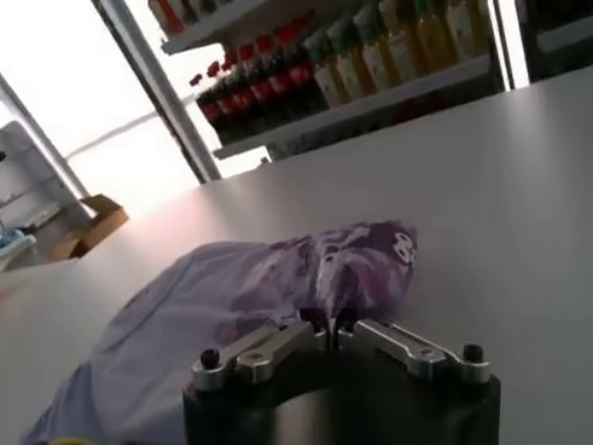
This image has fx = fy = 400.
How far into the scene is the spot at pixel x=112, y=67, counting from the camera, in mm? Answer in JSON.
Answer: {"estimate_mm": 2251}
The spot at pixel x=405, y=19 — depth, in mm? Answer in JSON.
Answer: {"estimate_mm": 960}
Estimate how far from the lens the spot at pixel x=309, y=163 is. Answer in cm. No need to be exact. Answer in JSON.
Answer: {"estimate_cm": 58}
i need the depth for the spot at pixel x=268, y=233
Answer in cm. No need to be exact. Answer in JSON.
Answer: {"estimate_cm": 45}
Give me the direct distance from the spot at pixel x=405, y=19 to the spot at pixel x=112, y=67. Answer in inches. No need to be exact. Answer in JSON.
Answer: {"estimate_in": 73}
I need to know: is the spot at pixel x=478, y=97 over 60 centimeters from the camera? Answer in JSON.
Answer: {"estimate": true}
